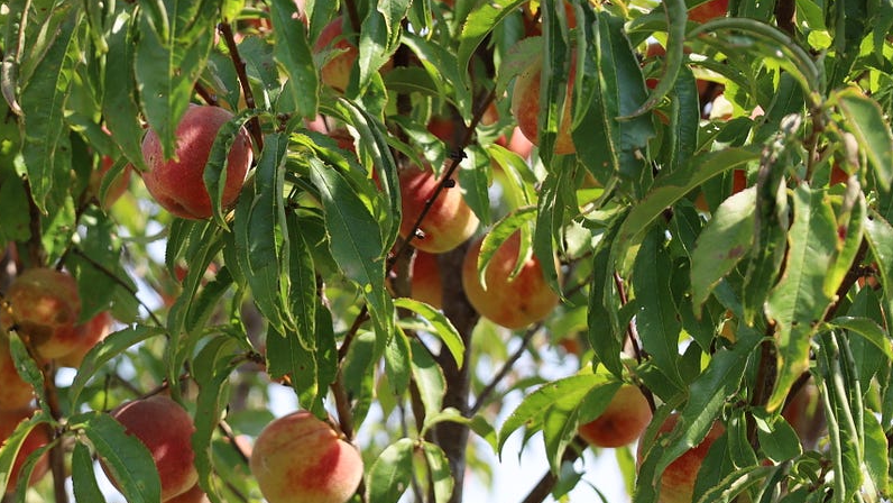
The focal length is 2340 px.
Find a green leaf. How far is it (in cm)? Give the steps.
Pixel: (802, 286)
Edges: (778, 408), (820, 191)
Apparent span = √((820 − 778)² + (408 − 191)²) = 221 px
True span ≈ 11.3 cm
Distance from the camera = focal length × true span / apparent span = 2340 × 11.3 / 221 = 119.6 cm
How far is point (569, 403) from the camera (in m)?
1.593
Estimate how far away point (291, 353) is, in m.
1.484
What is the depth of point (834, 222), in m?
1.217
